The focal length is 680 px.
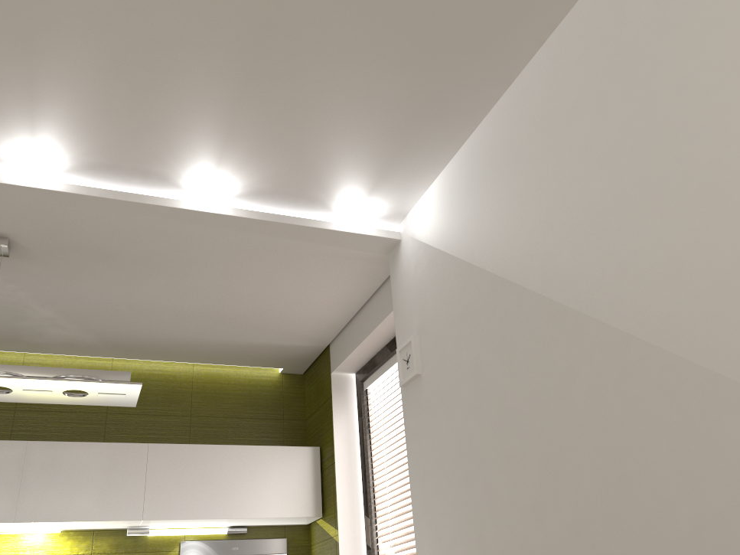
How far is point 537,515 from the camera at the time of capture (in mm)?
2074

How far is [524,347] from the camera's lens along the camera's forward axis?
2232 mm

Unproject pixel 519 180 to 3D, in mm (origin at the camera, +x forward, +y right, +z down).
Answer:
(2366, 523, -339)

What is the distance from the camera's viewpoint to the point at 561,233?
6.94 ft

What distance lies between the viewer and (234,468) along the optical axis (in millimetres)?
4118

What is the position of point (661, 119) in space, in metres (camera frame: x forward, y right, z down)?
(1.77, 0.76, -0.41)

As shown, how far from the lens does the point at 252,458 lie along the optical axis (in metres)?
4.19

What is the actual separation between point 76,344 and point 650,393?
11.4ft

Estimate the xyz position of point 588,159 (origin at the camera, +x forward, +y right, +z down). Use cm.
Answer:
(203, 66, -35)

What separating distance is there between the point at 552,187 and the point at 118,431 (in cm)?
327

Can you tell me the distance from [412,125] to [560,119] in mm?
658

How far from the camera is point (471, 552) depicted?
2396 mm

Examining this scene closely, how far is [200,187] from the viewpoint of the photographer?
9.59ft

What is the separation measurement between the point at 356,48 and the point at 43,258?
1.88 meters

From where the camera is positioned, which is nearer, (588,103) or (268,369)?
(588,103)

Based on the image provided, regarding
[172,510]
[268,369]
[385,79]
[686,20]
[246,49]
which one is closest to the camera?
[686,20]

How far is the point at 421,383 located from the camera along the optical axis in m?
2.91

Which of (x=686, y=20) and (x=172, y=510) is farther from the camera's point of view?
(x=172, y=510)

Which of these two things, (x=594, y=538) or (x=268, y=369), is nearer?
(x=594, y=538)

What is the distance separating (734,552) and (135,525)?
134 inches

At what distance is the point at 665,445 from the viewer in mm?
1646

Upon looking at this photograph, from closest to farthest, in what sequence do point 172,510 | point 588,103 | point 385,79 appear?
point 588,103, point 385,79, point 172,510

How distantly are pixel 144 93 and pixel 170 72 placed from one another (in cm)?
15
